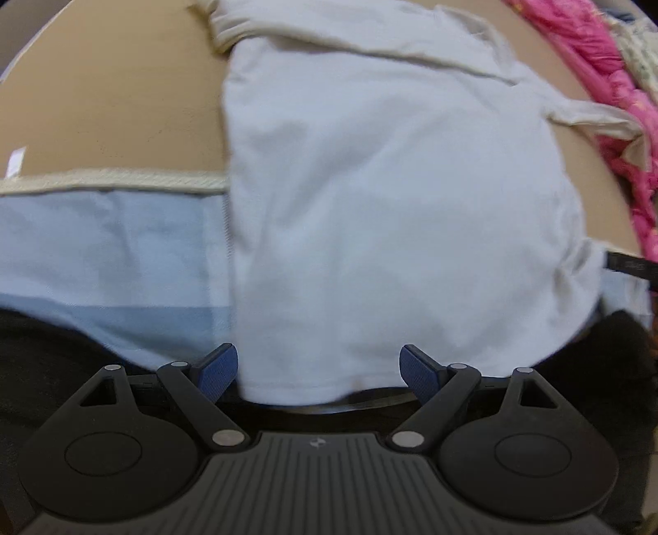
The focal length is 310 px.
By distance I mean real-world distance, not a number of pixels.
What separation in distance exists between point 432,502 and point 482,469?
14 millimetres

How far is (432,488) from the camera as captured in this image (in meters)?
0.04

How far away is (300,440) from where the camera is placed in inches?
2.39

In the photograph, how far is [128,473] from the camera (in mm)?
42

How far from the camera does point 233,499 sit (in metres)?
0.04

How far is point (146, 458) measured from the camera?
48mm

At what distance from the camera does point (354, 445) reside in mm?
59

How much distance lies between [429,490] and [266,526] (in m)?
0.03

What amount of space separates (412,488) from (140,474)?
0.05 meters

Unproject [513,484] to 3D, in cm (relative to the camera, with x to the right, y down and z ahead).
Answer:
(3.7, 4.0, 4.1)

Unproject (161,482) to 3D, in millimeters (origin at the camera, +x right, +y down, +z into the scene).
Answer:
(-31, 39, 43)

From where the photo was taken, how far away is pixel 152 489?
4.0 cm

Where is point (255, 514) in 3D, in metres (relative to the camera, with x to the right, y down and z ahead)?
(-0.012, 0.040, 0.040)

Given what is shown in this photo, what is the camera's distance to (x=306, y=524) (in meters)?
0.04

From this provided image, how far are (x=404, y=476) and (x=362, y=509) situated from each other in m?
0.01

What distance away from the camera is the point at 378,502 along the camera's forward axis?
0.04 meters
